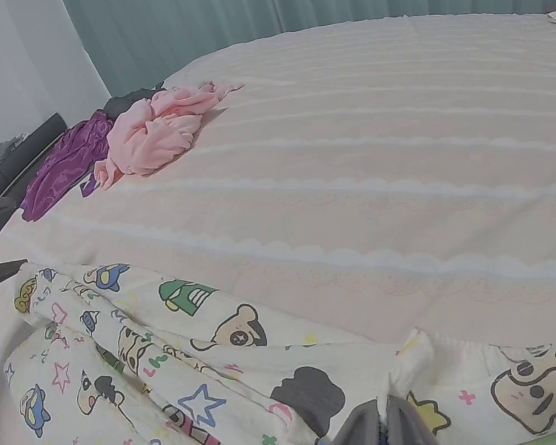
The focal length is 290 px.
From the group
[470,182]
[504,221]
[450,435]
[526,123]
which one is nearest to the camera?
[450,435]

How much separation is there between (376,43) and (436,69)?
29.3 centimetres

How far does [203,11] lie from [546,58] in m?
1.81

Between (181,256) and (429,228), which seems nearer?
(429,228)

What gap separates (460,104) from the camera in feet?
0.97

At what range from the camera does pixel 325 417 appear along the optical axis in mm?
121

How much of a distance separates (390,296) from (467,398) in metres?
0.08

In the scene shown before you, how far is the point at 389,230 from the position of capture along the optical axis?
201 mm

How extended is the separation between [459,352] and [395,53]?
60.5 cm

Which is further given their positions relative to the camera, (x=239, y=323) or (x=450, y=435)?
(x=239, y=323)

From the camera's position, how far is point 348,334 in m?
0.16

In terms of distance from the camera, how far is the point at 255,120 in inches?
17.90

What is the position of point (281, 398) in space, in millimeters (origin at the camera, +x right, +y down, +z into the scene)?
(-3, 89, 136)

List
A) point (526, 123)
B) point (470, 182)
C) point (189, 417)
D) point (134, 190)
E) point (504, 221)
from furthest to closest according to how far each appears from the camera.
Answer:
point (134, 190), point (526, 123), point (470, 182), point (504, 221), point (189, 417)

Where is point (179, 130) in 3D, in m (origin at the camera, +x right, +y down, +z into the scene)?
(-0.161, -0.144, 0.469)

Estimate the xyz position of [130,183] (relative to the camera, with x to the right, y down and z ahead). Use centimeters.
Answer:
(-24.2, -6.4, 47.7)

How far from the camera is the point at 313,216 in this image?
0.797 feet

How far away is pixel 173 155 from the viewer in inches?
18.06

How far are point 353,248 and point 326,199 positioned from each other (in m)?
0.06

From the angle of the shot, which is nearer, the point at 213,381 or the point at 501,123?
the point at 213,381

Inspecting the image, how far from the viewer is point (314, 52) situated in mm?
716

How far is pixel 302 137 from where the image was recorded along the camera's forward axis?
0.35 m

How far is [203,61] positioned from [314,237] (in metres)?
1.35
